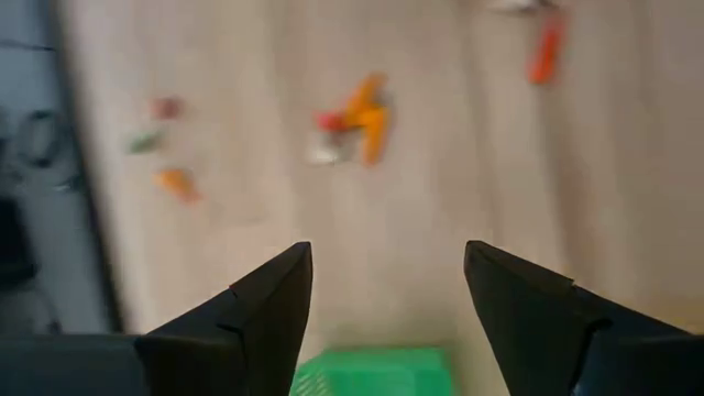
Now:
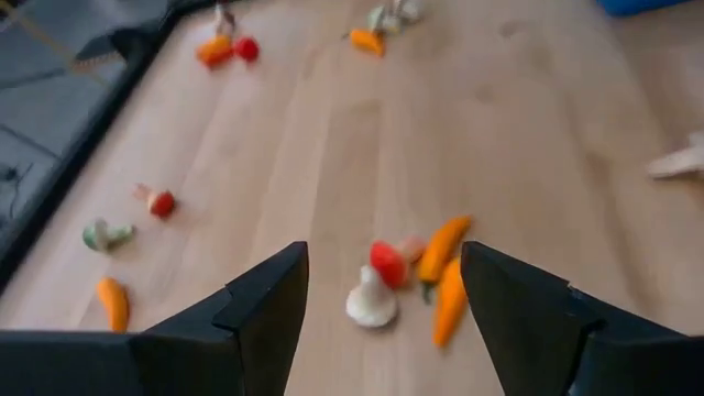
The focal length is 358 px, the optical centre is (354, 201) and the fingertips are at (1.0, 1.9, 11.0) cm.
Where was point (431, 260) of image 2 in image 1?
[358, 112]
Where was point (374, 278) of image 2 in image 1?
[327, 134]
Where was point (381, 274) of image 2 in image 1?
[329, 130]
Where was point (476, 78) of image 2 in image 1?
out of view
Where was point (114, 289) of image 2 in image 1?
[170, 176]
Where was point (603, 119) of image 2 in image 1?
out of view
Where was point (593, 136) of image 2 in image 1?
out of view
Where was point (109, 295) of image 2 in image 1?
[169, 180]
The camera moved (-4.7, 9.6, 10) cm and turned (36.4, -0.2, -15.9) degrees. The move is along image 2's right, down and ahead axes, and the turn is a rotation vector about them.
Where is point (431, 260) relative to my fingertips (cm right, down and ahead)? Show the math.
In image 1: (358, 112)
Lens distortion: small
With the camera's turn undone = (358, 112) rotated by (-36.4, 0.2, 15.9) degrees = (351, 351)
Disparity in y = 351 − 260 = 91 px
Pixels from centre = 351 − 201 = 150 px
Depth = (focal length × move down − pixels from centre × move ahead) ÷ disparity = (358 × 9.6 − 150 × 10) ÷ 91 = (3436.8 − 1500) ÷ 91 = 1936.8 ÷ 91 = 21.3 cm
Right of the camera = (x − centre x) × depth ÷ focal length = (431 − 354) × 21.3 ÷ 358 = 4.6 cm
Down from the camera = (y − centre y) × depth ÷ focal length = (260 − 201) × 21.3 ÷ 358 = 3.5 cm
Offset = (right, down, depth) − fingertips = (4.6, 3.5, 21.3) − (1.0, 1.9, 11.0) = (3.6, 1.6, 10.3) cm
Is that point where the fingertips would close? no
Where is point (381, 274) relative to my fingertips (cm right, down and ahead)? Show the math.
In image 1: (329, 130)
Lens distortion: small
With the camera's turn undone = (329, 130) rotated by (-36.4, 0.2, 15.9) degrees = (316, 361)
Disparity in y = 361 − 274 = 87 px
Pixels from centre = 361 − 201 = 160 px
Depth = (focal length × move down − pixels from centre × move ahead) ÷ disparity = (358 × 9.6 − 160 × 10) ÷ 87 = (3436.8 − 1600) ÷ 87 = 1836.8 ÷ 87 = 21.1 cm
Right of the camera = (x − centre x) × depth ÷ focal length = (381 − 354) × 21.1 ÷ 358 = 1.6 cm
Down from the camera = (y − centre y) × depth ÷ focal length = (274 − 201) × 21.1 ÷ 358 = 4.3 cm
Offset = (right, down, depth) − fingertips = (1.6, 4.3, 21.1) − (1.0, 1.9, 11.0) = (0.6, 2.4, 10.1) cm
Is that point where the fingertips would close? no
